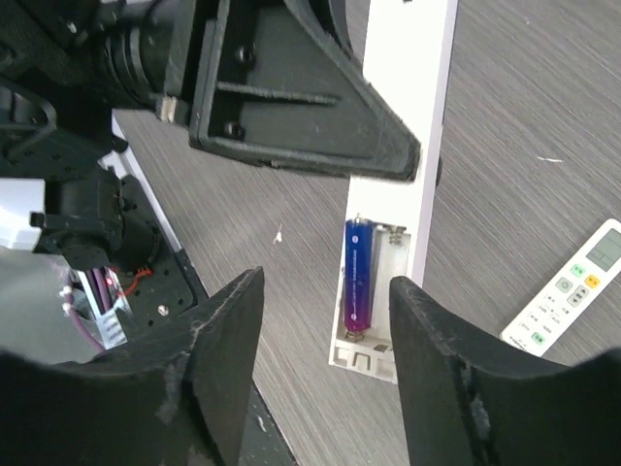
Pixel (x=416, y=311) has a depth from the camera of 10.2 cm.
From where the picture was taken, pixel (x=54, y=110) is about 23.1 cm away.
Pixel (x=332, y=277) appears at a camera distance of 43.3 cm.
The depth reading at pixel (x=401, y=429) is 37.1 cm.
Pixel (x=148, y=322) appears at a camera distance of 46.3 cm.
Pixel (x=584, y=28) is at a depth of 44.5 cm.
